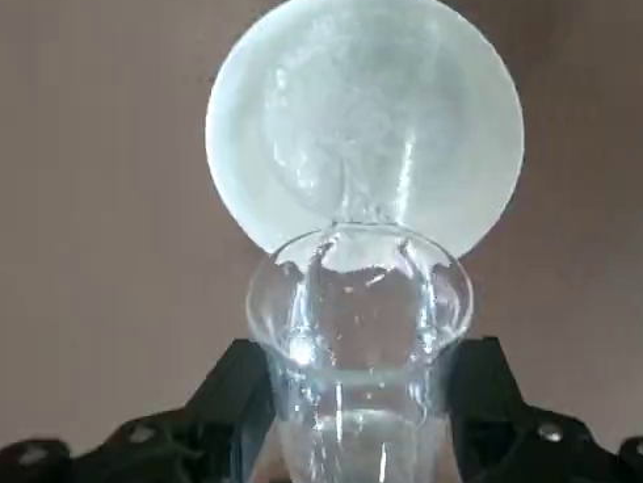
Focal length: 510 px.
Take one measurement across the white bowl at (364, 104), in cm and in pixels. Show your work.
Physical size ≈ 11.5 cm
Edges: (208, 114), (522, 123)
Apparent size = sqrt((522 - 208)^2 + (123 - 114)^2) = 314 px
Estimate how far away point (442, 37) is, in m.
0.182
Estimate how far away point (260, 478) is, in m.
0.330
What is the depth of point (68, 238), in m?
0.254
